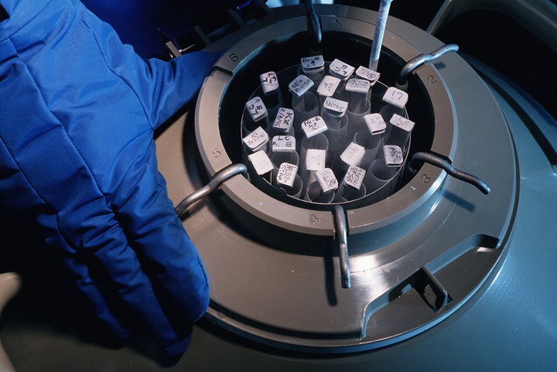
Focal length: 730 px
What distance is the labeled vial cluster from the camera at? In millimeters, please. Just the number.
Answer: 456
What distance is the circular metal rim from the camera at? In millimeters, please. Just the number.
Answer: 380
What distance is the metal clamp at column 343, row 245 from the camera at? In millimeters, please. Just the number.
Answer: 367
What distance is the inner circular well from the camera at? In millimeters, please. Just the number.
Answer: 472
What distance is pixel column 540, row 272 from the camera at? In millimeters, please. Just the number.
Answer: 405
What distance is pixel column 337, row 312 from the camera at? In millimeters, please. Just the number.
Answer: 377
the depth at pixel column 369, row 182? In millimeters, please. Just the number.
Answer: 432
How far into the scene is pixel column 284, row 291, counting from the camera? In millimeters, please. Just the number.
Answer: 384
